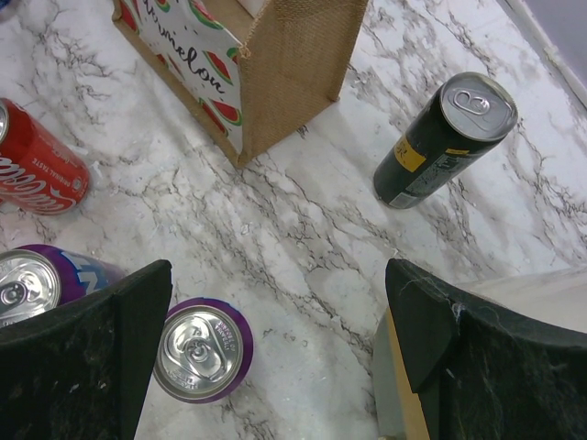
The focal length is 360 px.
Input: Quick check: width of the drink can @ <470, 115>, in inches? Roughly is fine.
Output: Best guess: 2 in.
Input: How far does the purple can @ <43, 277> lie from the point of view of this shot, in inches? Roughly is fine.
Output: Approximately 9 in.
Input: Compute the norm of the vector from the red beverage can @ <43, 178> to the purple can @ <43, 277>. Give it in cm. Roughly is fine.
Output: Roughly 10 cm in a straight line.
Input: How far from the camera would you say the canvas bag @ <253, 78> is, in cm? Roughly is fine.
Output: I'd estimate 26 cm.
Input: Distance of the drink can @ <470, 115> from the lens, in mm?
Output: Its depth is about 241 mm.
